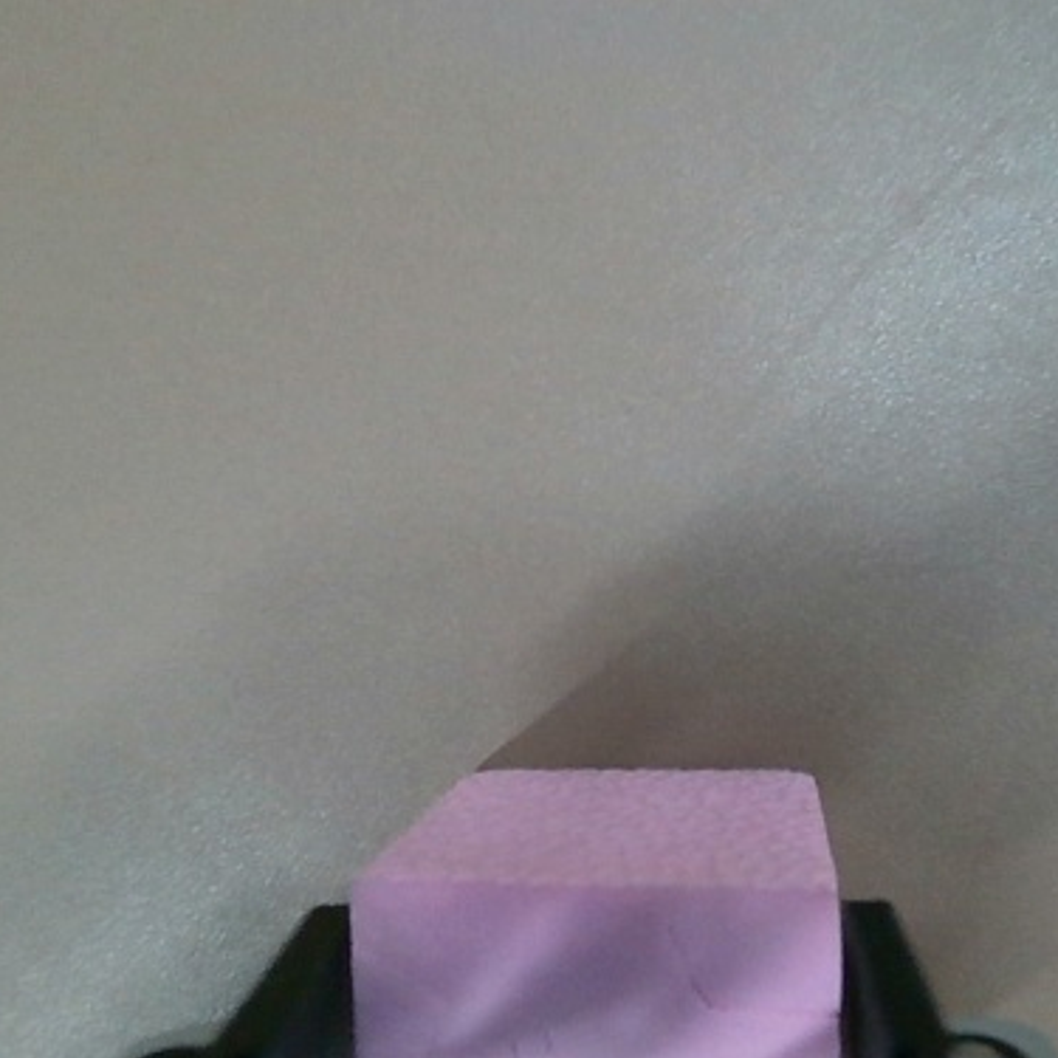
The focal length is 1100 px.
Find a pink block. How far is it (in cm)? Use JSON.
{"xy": [602, 963], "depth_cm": 13.3}
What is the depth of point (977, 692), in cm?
18.7
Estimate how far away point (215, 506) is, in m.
0.195
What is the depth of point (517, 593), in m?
0.192
